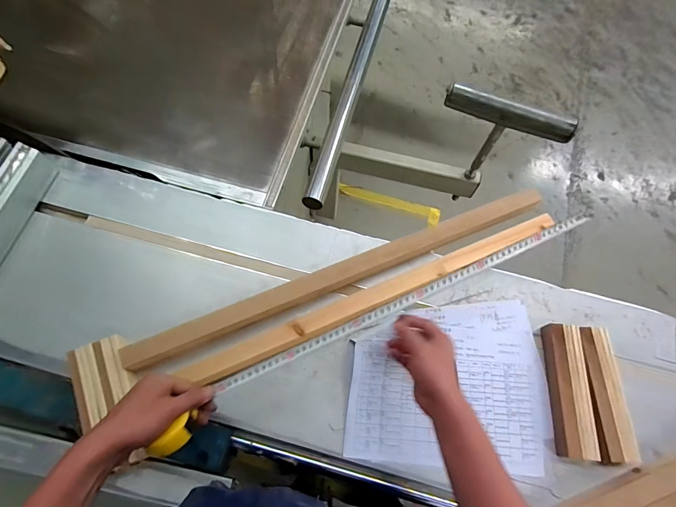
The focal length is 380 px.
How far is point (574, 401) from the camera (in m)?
0.573
